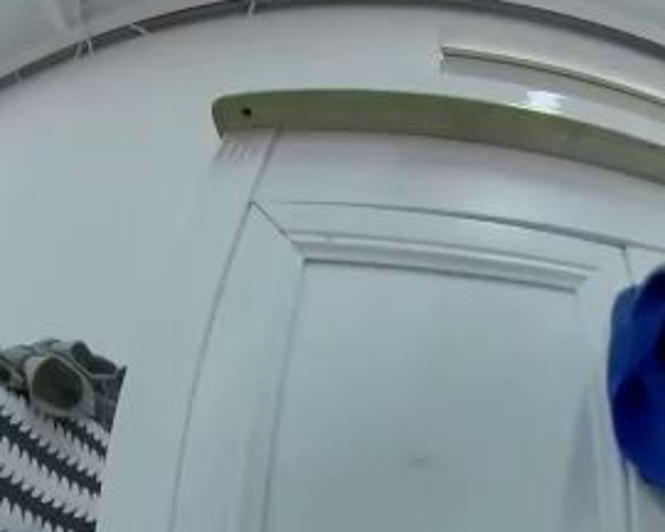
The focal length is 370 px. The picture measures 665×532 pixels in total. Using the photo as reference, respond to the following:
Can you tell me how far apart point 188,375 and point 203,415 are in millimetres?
27

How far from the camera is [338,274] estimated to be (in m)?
0.254

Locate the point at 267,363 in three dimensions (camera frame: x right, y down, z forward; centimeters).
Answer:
(-3.9, 5.5, 21.7)

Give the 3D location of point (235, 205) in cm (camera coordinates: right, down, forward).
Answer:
(-7.3, -4.6, 29.8)

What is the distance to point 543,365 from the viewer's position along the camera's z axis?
0.644 ft

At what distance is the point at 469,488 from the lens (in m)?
0.159

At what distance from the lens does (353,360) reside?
21.4 centimetres

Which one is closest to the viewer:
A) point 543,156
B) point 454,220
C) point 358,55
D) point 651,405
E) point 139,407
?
point 651,405

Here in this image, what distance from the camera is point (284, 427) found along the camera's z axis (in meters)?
0.194

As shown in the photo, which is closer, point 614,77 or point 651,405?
point 651,405

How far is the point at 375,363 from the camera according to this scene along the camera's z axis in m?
0.211

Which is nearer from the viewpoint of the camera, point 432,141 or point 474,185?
point 474,185

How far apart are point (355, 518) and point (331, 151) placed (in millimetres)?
278

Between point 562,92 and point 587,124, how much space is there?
1.749m

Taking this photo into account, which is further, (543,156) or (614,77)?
(614,77)

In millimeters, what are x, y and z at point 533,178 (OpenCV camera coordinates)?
(161, -82, 293)

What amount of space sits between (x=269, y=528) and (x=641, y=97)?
2.506 metres

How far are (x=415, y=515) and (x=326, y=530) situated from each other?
4.7 cm

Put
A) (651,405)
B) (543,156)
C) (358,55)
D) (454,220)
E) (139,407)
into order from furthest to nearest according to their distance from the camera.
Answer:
(358,55) > (543,156) > (454,220) > (139,407) > (651,405)

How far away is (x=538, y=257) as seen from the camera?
245 mm

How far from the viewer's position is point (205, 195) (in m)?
0.310

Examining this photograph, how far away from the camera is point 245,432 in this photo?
19.3cm

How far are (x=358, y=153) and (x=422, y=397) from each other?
212mm
